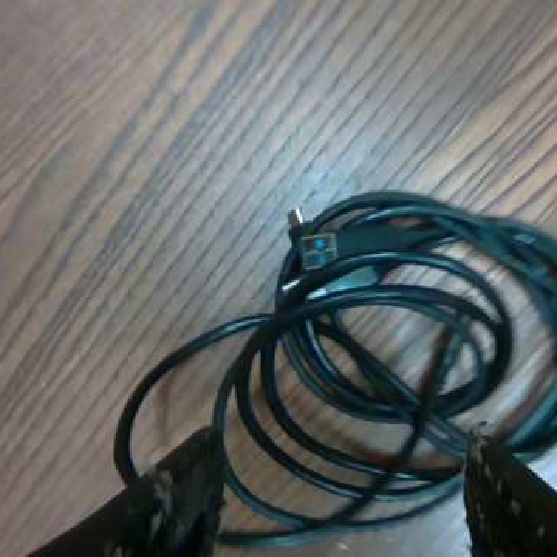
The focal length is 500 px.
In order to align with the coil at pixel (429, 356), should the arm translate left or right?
Right.
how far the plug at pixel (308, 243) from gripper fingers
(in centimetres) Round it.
11 cm.
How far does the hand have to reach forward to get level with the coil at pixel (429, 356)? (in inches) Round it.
4 in.
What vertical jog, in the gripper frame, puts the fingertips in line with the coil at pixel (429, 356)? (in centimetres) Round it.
5 cm down.
